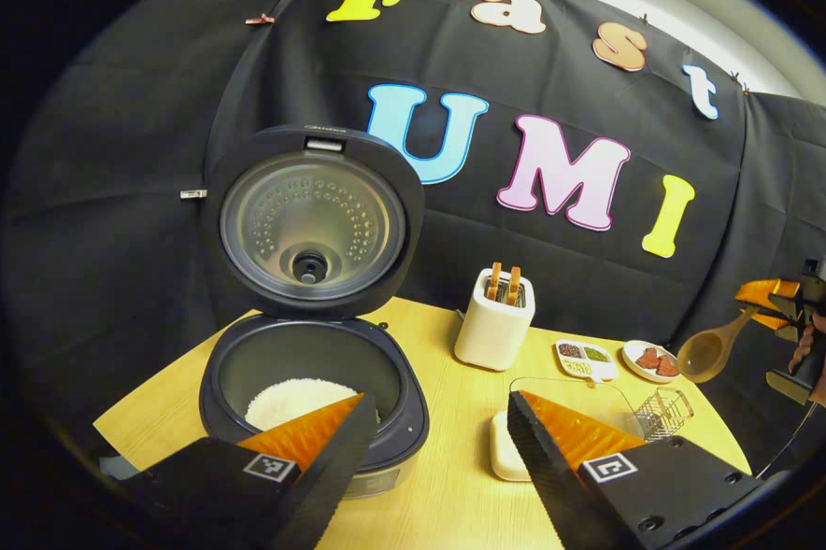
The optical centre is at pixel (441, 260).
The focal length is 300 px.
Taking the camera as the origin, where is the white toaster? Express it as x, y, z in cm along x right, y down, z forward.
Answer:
(9.5, 14.5, 51.8)
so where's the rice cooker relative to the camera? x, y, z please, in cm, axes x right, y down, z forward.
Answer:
(-17.1, 16.3, 34.7)
